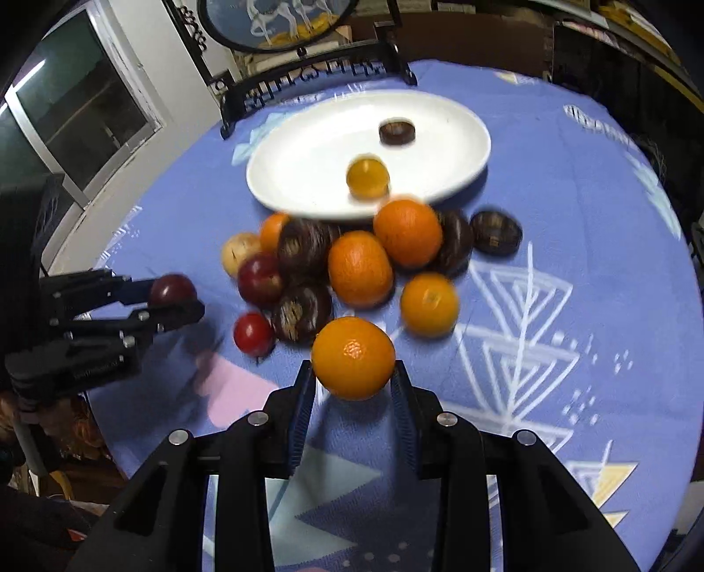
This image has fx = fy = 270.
Operator: A laser rangefinder at the camera fires one pulse that strikes both the yellow fruit at column 368, row 177 and the orange at column 353, row 357. Does the reflection off the yellow fruit at column 368, row 177 come back later?
A. no B. yes
Robot: B. yes
Operator: A gripper starting at the camera moves straight at a fixed speed. Which of the yellow fruit at column 368, row 177 or the orange at column 353, row 357 takes more time to reach?
A. the orange B. the yellow fruit
Robot: B. the yellow fruit
